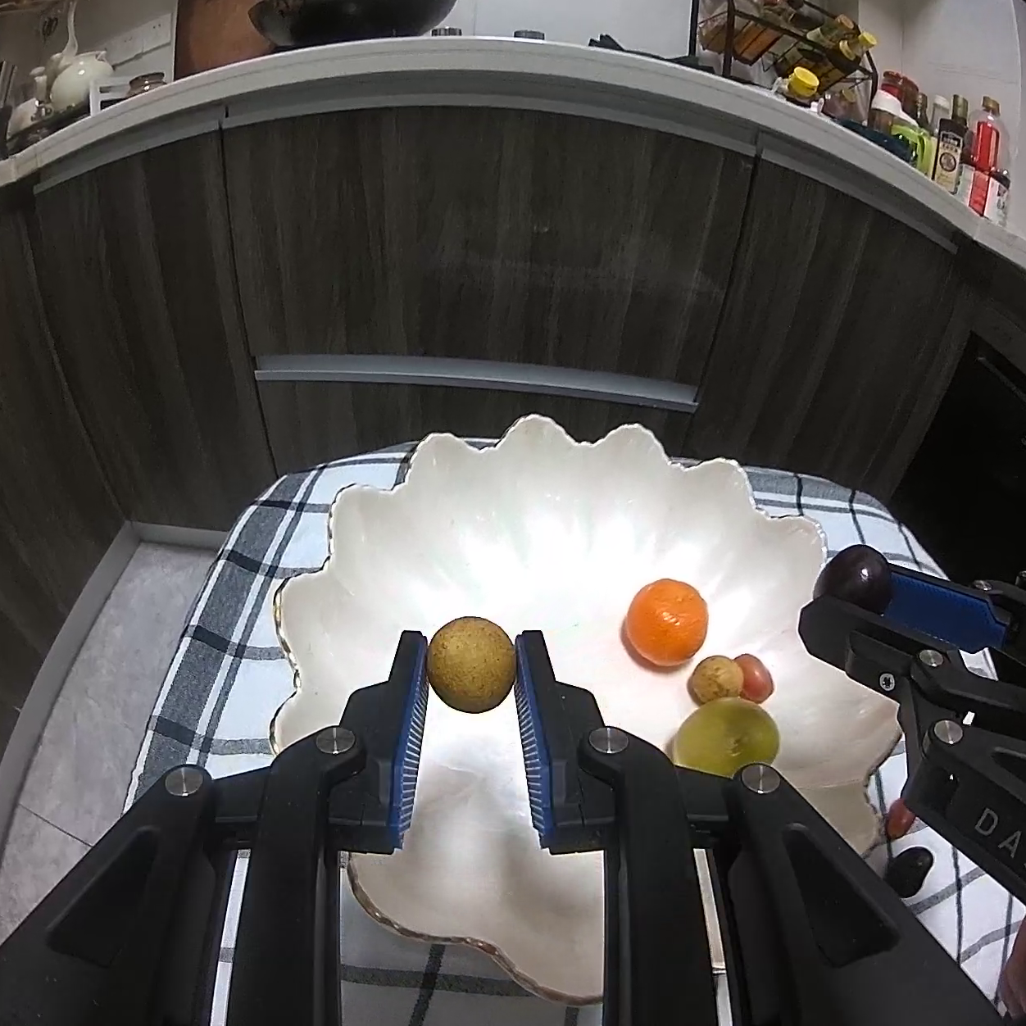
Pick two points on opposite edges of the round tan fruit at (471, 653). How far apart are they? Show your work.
Actual size: about 2.2 cm
Opposite edges: (471, 616), (471, 713)
Apparent size = 713 - 616 = 97 px
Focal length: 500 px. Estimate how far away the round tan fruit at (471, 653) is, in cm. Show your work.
Depth = focal length * actual size / apparent size = 500 * 2.2 / 97 = 11.3 cm
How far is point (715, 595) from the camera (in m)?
0.269
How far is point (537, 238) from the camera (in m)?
0.477
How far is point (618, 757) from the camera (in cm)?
7.2
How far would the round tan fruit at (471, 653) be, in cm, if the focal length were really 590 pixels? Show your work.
Depth = focal length * actual size / apparent size = 590 * 2.2 / 97 = 13.4 cm
